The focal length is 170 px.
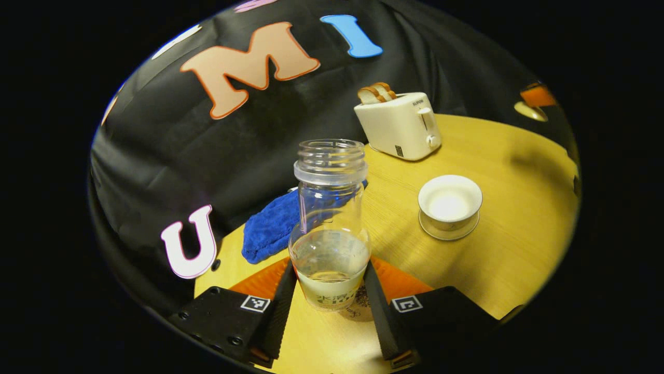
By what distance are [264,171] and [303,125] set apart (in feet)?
0.640

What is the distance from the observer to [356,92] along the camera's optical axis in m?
0.457

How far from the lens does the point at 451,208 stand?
0.179 metres

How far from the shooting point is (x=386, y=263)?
119 mm

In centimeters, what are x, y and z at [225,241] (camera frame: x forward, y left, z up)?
(44.3, 35.4, -20.0)

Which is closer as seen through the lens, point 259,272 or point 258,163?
point 259,272

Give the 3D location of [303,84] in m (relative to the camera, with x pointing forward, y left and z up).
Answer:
(0.396, 0.086, 0.347)

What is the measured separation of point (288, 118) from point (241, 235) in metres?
0.419

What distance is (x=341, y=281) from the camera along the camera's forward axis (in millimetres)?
97

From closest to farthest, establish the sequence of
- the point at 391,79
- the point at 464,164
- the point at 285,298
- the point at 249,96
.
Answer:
the point at 285,298 < the point at 464,164 < the point at 249,96 < the point at 391,79

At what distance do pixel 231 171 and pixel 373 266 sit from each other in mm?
486

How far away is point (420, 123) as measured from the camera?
0.299 metres

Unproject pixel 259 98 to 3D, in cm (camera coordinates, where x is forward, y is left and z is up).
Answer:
(36.1, 19.9, 28.1)

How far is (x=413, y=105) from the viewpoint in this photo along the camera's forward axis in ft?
0.909

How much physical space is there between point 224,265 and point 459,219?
1.734ft

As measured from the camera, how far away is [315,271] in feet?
0.321

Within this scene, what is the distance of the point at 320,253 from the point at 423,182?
292 mm

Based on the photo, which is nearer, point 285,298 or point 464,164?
point 285,298

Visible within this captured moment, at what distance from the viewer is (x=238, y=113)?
358 millimetres

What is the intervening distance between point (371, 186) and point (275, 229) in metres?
0.242

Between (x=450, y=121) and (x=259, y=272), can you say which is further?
(x=450, y=121)

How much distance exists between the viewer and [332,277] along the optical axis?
96mm

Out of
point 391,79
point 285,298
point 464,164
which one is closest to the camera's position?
point 285,298
